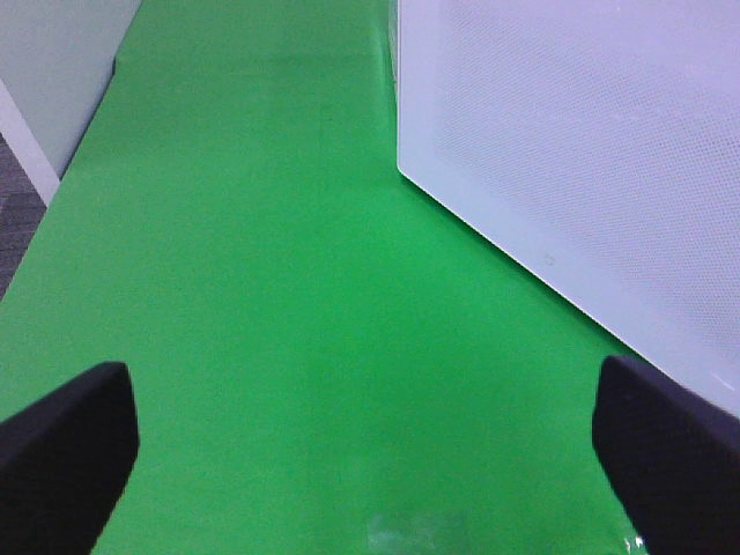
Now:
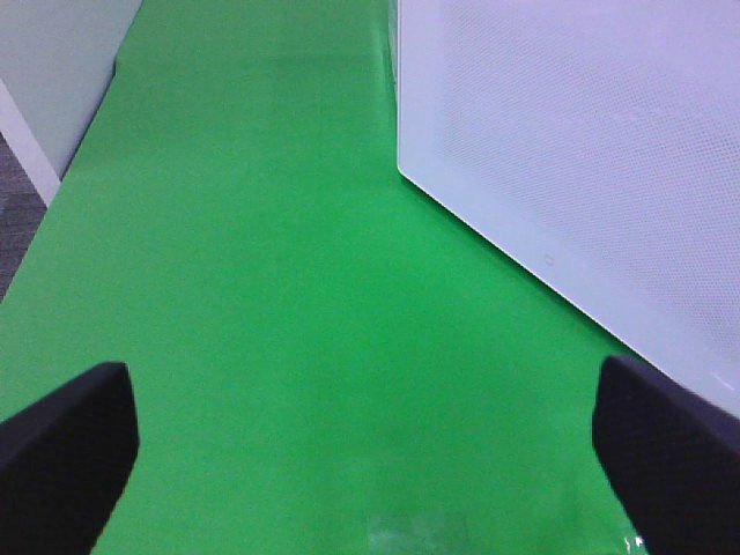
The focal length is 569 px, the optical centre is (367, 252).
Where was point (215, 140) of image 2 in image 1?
[215, 139]
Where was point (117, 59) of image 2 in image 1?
[116, 58]
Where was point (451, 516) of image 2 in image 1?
[451, 516]
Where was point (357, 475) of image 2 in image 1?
[357, 476]
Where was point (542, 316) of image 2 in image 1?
[542, 316]
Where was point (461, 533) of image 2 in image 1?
[461, 534]
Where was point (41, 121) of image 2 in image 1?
[40, 121]
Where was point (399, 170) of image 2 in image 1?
[399, 170]
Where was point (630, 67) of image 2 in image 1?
[631, 67]
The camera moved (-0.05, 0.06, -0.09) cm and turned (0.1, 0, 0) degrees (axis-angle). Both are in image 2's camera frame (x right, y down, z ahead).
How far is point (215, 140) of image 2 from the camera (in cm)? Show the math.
Same point in image 1: (215, 139)
Lens distortion: small
Corrected for the turn = (215, 139) rotated by (-0.1, 0, 0) degrees = (215, 140)
Disparity in x = 215 - 215 = 0 px, too small to triangulate
Estimated depth: about 61.0 cm
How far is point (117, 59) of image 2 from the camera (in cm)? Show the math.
Same point in image 1: (116, 58)
Lens distortion: small
Corrected for the turn = (116, 58) rotated by (-0.1, 0, 0) degrees = (116, 59)
Disparity in x = 116 - 117 = -1 px, too small to triangulate
Estimated depth: about 72.9 cm
